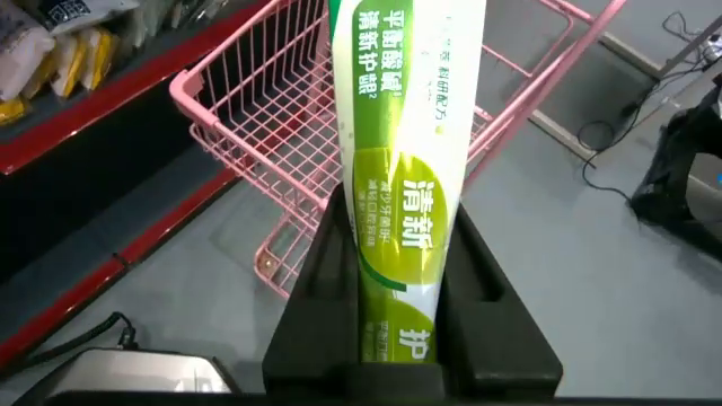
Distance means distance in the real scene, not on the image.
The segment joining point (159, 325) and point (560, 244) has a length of 126.9 cm.
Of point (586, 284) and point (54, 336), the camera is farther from point (586, 284).
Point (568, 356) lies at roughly 110.9 cm from the camera.
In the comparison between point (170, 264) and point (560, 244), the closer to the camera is point (170, 264).
